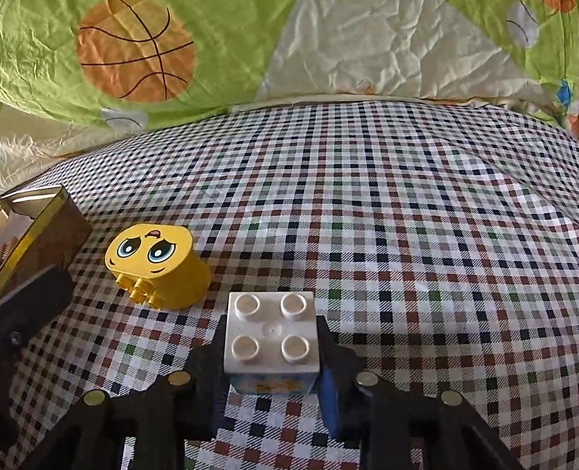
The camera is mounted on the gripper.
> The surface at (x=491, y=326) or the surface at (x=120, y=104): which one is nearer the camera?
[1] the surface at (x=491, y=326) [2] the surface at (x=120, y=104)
1
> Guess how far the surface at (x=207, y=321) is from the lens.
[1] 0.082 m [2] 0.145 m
2
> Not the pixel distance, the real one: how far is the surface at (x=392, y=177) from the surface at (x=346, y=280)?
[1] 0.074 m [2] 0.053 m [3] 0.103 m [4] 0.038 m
3
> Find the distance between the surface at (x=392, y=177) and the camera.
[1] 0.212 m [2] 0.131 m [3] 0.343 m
1
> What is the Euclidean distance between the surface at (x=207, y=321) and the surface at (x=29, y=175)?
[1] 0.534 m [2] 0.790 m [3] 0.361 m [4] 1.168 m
1
